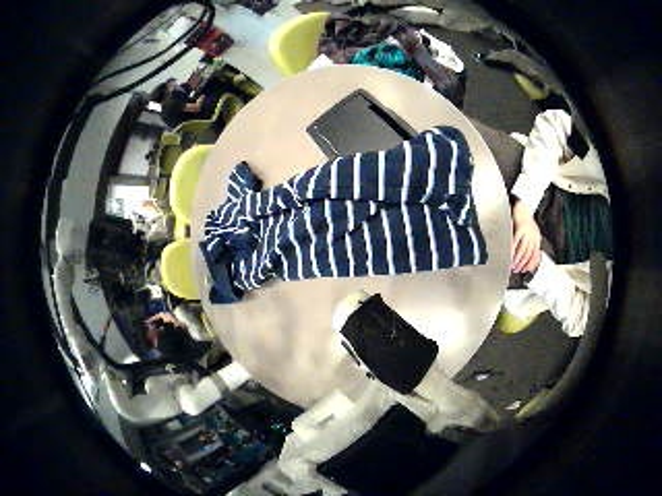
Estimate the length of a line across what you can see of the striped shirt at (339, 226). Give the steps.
Real size ≈ 15.8 cm
Endpoints: (329, 162), (348, 276)
Size in pixels = √((348 − 329)² + (276 − 162)²) = 116 px
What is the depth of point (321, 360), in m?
0.263
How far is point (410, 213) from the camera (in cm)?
17.9
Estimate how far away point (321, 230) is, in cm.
21.9
